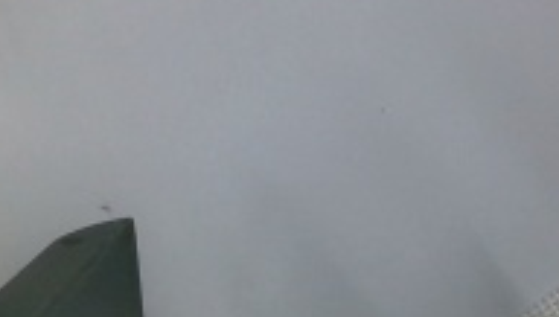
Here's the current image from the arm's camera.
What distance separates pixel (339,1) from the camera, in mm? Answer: Approx. 157 mm
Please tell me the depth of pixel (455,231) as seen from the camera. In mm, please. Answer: Approx. 133 mm
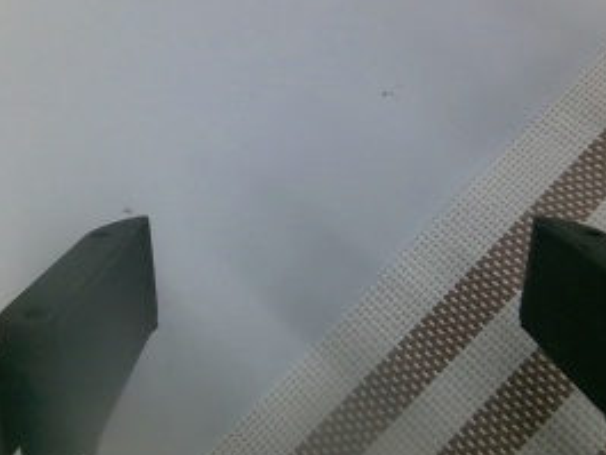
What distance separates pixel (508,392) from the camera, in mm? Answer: Approx. 117 mm
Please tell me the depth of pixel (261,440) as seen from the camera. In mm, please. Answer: Approx. 123 mm
